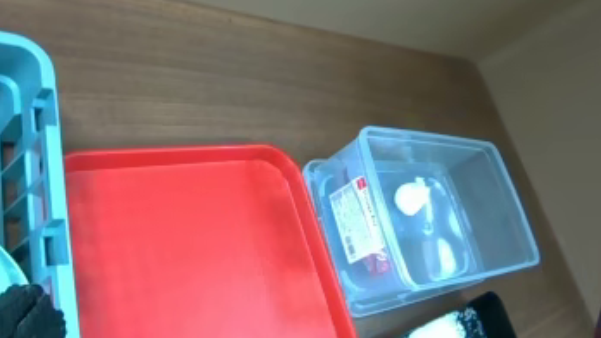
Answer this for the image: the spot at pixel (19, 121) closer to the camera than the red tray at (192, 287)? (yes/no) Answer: yes
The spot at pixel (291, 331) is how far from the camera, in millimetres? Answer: 565mm
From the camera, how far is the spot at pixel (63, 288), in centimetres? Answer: 34.5cm
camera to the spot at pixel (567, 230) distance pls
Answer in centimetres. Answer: 103.5cm
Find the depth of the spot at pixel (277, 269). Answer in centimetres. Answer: 58.2cm
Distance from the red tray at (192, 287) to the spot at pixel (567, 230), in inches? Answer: 31.1in
